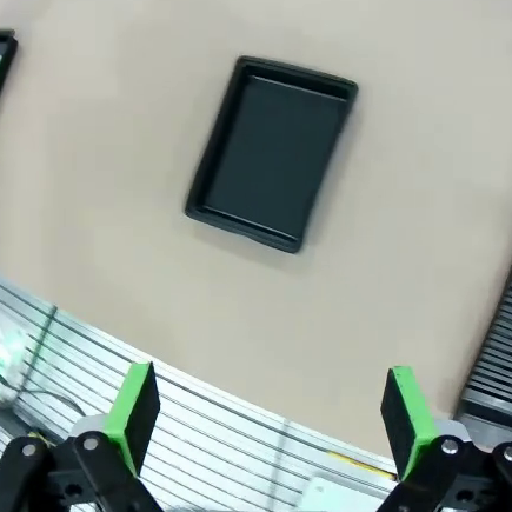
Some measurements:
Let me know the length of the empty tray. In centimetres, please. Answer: 19.0
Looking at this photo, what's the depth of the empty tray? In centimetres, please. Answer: 45.7
